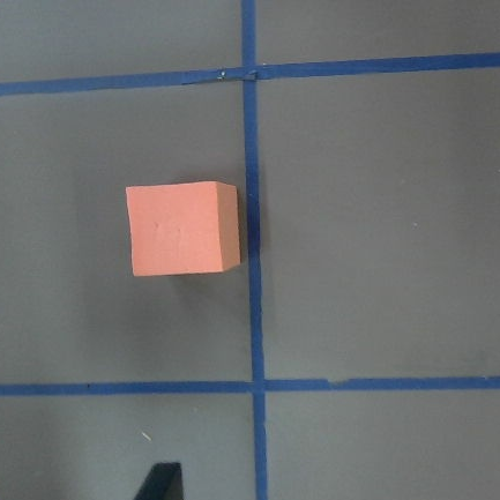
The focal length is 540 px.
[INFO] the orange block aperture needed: 7.5 centimetres
